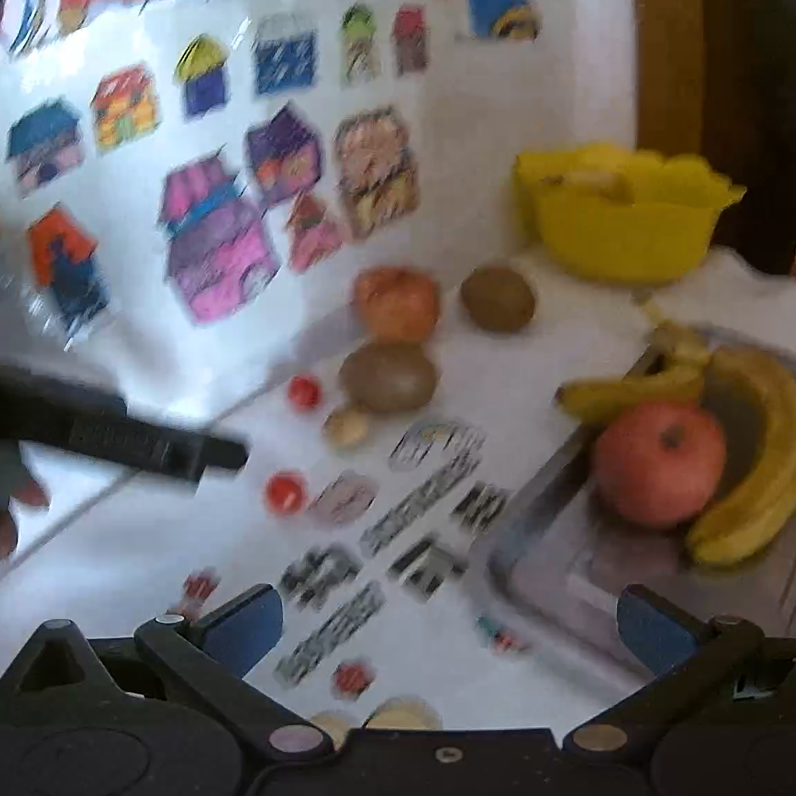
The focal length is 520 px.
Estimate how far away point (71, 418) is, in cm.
15.5
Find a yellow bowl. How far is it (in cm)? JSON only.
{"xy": [618, 216], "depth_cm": 37.1}
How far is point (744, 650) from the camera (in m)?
0.073
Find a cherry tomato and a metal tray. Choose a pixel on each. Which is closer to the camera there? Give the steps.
Cherry tomato: pixel (283, 488), depth ≈ 29.5 cm
Metal tray: pixel (556, 561), depth ≈ 26.5 cm
Comparison: 26.5 < 29.5
Answer: metal tray
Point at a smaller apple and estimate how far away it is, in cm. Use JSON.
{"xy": [661, 457], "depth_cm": 24.3}
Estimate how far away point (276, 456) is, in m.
0.338
